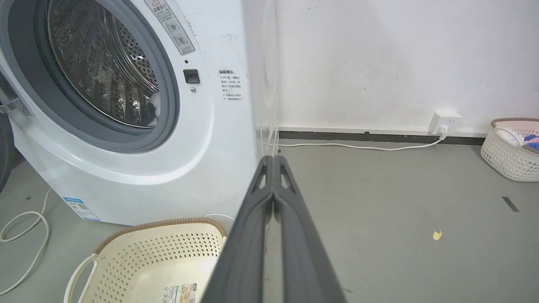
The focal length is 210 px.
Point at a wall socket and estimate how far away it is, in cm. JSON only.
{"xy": [446, 118], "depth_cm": 80.7}
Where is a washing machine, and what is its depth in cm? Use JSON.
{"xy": [139, 96], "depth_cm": 63.1}
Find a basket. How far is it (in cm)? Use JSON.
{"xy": [154, 260], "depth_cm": 54.0}
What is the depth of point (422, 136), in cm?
88.7
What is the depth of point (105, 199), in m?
0.553
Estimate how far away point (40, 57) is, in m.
0.393
